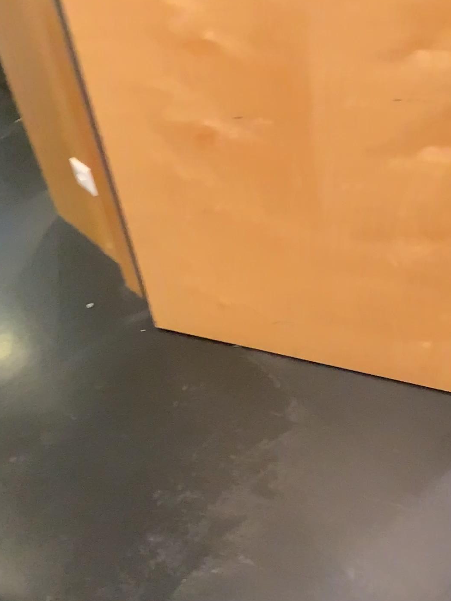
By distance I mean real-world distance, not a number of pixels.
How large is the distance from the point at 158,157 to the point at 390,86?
1.69ft

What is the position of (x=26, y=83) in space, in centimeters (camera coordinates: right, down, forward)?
(-54, -59, 188)

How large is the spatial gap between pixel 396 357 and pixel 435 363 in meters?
0.09

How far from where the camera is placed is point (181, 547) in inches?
55.3

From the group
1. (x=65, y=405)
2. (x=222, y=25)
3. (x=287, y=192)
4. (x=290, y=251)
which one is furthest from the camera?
(x=65, y=405)

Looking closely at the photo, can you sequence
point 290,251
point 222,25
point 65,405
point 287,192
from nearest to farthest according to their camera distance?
point 222,25
point 287,192
point 290,251
point 65,405

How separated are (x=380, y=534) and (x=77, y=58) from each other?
1120mm

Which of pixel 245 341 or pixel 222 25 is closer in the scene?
pixel 222 25

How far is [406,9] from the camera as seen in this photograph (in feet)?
3.42

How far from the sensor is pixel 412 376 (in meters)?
1.61

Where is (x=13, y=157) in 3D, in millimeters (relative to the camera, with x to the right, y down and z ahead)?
(-811, -546, 2627)

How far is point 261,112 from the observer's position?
4.16 ft

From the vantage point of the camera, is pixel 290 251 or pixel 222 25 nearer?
pixel 222 25

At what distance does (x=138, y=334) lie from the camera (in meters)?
1.87

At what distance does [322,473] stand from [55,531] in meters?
0.59

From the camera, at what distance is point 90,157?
1.74 meters

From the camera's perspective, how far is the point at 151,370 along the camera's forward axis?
1765 mm

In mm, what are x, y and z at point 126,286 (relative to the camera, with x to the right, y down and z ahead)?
(-286, -40, 1968)

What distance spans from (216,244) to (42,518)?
72cm

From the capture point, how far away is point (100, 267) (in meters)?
2.09

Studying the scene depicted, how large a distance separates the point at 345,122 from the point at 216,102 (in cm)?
25

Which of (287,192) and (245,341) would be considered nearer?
(287,192)

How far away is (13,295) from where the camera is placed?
2046 mm
